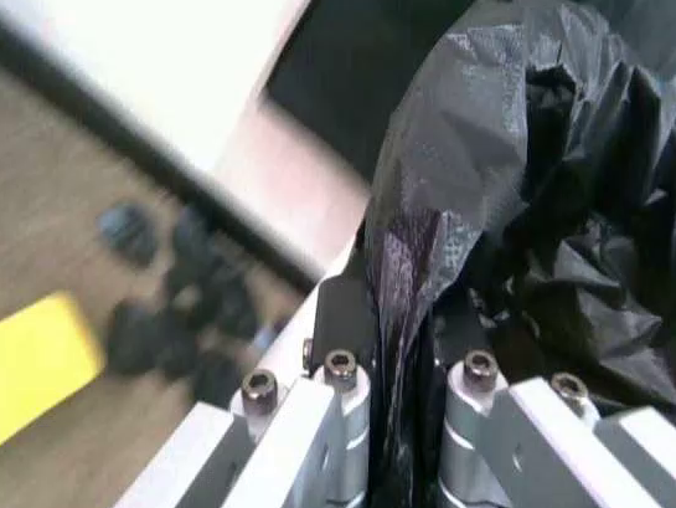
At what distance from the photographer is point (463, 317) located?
10.0cm

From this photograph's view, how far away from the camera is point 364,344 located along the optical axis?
0.306ft

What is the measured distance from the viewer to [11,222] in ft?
1.27

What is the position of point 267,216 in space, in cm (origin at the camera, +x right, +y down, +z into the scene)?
(-8.3, -3.3, 48.1)

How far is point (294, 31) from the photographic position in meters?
0.32

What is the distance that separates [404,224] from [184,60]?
0.34 metres

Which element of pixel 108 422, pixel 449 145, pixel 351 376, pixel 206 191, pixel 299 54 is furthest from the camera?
pixel 206 191

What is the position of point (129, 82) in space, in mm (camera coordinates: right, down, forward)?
(-199, -122, 393)

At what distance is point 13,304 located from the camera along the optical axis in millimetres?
367

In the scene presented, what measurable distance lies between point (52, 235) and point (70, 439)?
150 mm

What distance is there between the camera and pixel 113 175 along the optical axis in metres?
0.46

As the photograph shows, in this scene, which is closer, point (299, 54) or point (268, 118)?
point (299, 54)

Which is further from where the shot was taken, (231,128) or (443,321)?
(231,128)

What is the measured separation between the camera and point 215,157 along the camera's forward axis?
43.6cm

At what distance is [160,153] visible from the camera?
443 millimetres

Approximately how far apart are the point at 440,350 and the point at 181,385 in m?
0.42

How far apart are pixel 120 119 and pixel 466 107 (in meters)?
0.41

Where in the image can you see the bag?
[540,157]
